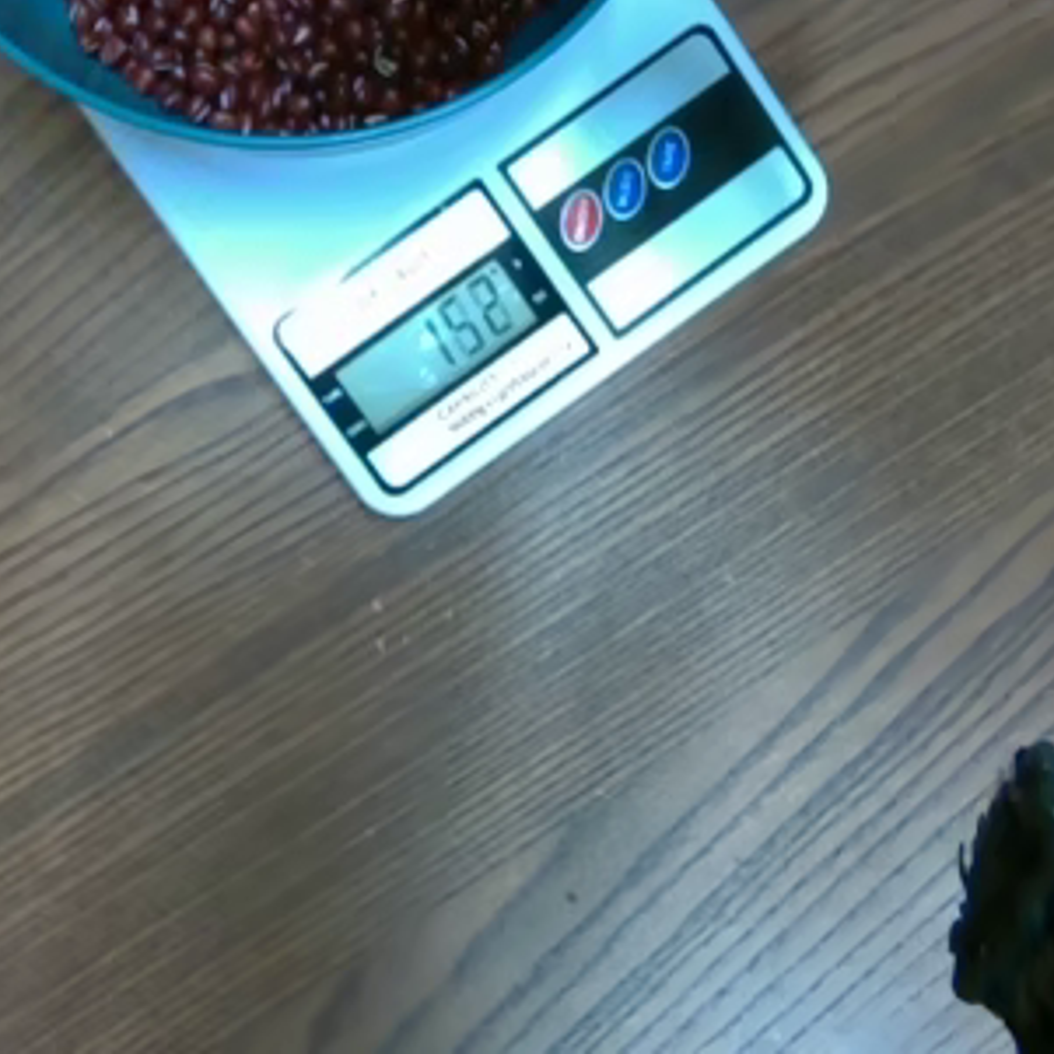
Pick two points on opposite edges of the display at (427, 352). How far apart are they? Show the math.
Real span ≈ 5.3 cm
Endpoints: (354, 405), (517, 290)
Apparent span = √((517 - 354)² + (405 - 290)²) = 199 px
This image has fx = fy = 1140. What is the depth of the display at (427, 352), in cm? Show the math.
Depth = focal length · real span / apparent span = 1140 · 5.3 / 199 = 30.4 cm
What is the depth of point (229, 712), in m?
0.31
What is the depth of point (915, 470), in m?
0.32
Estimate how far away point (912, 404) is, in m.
0.32
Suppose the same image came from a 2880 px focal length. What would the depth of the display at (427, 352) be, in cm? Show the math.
Depth = focal length · real span / apparent span = 2880 · 5.3 / 199 = 76.7 cm
